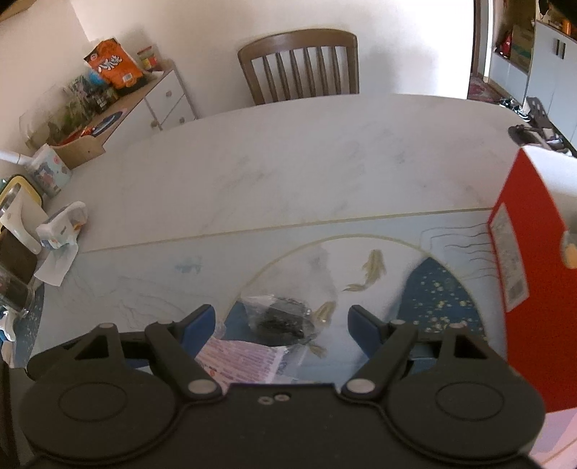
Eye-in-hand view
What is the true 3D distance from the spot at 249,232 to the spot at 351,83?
approximately 91.1 cm
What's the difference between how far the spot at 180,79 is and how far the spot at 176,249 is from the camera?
approximately 63.6 cm
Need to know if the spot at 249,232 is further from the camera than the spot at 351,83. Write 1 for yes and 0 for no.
0
